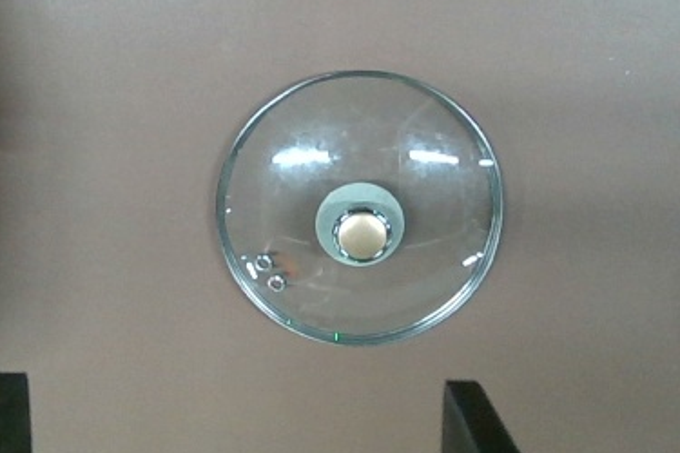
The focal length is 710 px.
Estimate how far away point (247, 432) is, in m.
0.644
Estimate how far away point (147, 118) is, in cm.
59.1
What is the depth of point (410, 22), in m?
0.567
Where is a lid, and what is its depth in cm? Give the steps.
Position in the image: (358, 203)
Opposite edges: (218, 207), (501, 207)
Apparent size = 501 − 218 = 283 px
True size ≈ 23.8 cm
Depth = focal length × true size / apparent size = 710 × 23.8 / 283 = 59.7 cm
